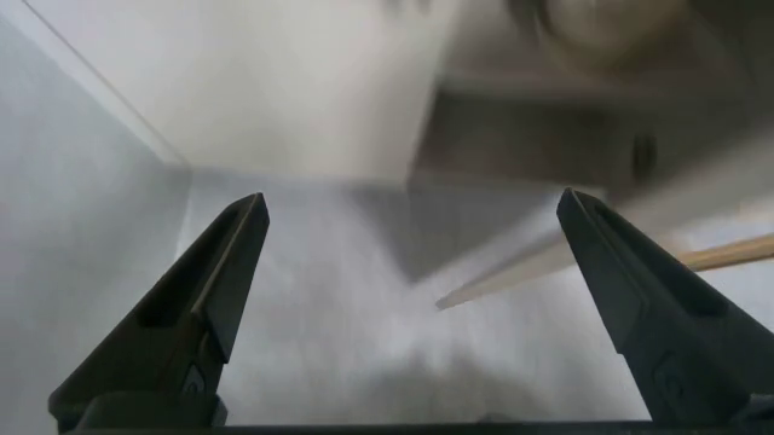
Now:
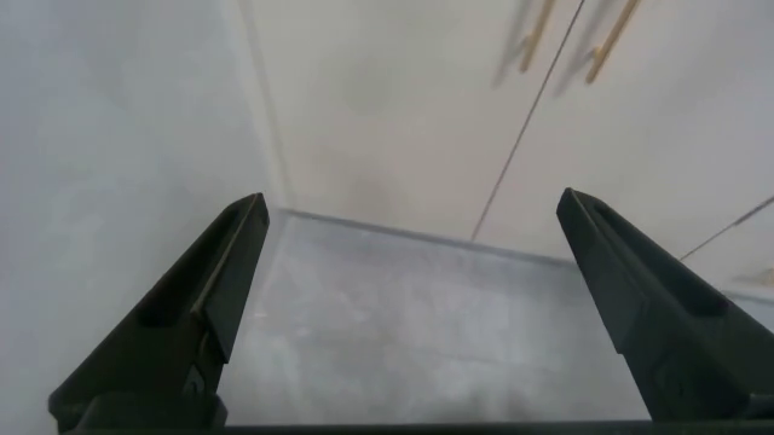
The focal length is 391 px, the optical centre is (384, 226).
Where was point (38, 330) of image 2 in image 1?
out of view
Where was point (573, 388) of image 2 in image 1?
[521, 327]
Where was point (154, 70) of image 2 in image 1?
out of view
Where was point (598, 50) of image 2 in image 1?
out of view
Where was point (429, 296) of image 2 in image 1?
[365, 246]
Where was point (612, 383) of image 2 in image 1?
[561, 317]
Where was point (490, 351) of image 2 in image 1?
[433, 299]
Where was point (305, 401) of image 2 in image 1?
[239, 380]
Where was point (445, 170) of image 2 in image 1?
[347, 121]
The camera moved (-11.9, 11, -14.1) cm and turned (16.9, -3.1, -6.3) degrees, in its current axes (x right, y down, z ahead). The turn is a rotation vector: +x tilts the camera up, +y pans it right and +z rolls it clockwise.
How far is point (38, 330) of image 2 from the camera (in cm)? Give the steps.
Match in image 1: out of view, so can't triangulate
Depth by eye ≈ 33.8 cm
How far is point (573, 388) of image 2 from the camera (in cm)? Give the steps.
Match in image 1: (521, 327)
Lens distortion: small
With the camera's turn undone = (521, 327) rotated by (-16.9, 3.1, 6.3) degrees = (546, 488)
Disparity in y = 488 - 388 = 100 px
Pixels from centre = 488 - 226 = 262 px
Depth = (focal length · move down - pixels from centre · move ahead) / disparity = (391 · 11 - 262 · (-14.1)) / 100 = (4301 - (-3694.2)) / 100 = 7995.2 / 100 = 80.0 cm
